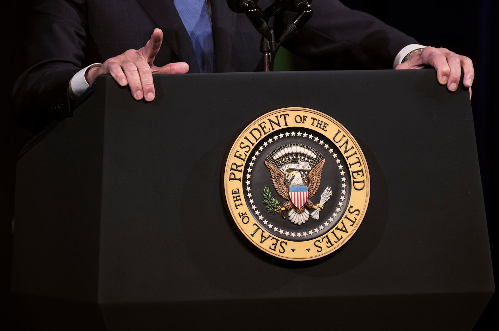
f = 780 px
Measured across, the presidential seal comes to 0.35 m.
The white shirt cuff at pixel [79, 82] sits 2.05 m from the camera.
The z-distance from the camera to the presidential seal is 1.78 m.
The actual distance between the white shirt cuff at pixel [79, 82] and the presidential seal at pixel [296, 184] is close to 0.67 m.
